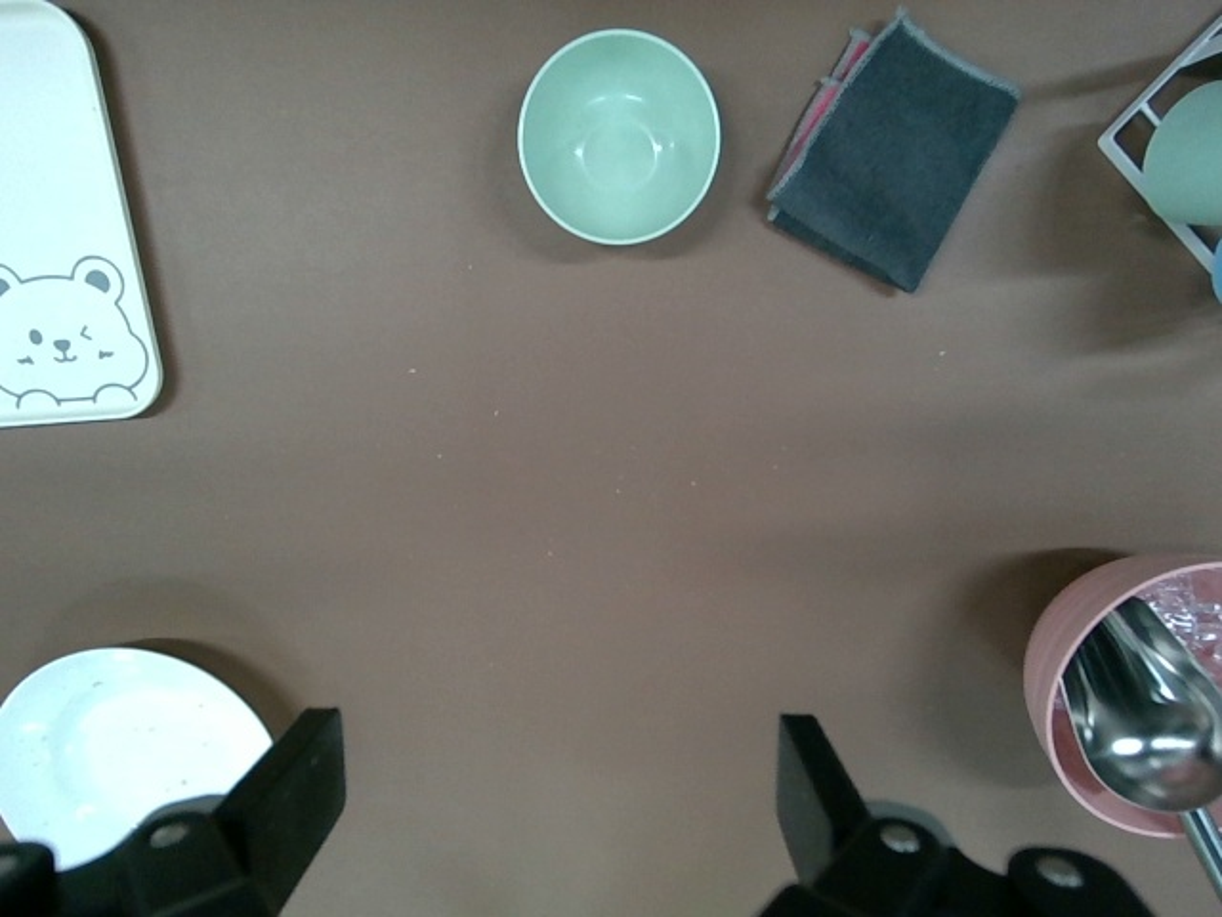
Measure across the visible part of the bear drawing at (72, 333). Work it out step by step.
Physical size ≈ 8.8 cm
Endpoints: (69, 275), (76, 401)
Size in pixels = sqrt((76 - 69)^2 + (401 - 275)^2) = 126 px
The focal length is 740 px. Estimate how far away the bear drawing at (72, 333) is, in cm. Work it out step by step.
Distance from the camera = focal length * physical size / size in pixels = 740 * 8.8 / 126 = 51.7 cm
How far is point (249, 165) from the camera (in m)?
0.492
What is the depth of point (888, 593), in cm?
55.8
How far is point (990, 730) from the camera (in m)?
0.583
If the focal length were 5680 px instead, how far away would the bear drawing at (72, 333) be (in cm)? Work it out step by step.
Distance from the camera = focal length * physical size / size in pixels = 5680 * 8.8 / 126 = 396.7 cm
